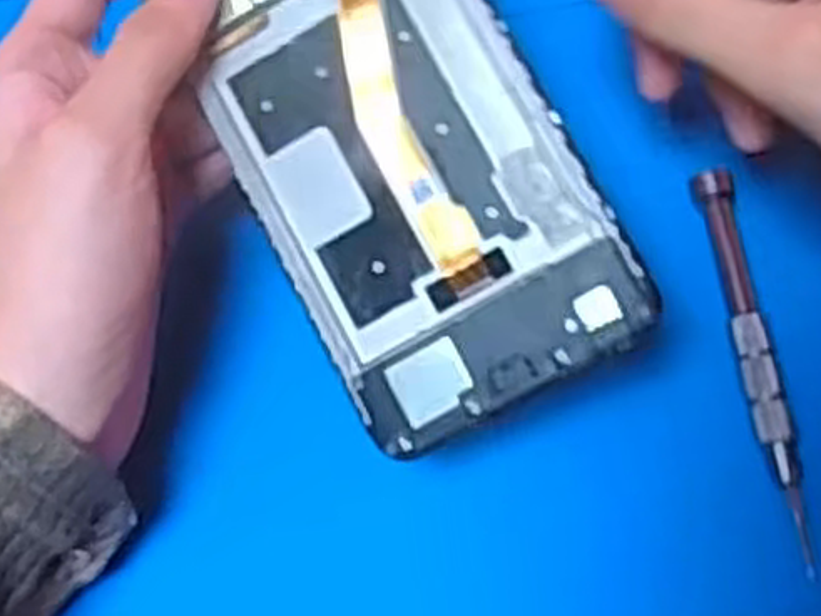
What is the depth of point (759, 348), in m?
0.324
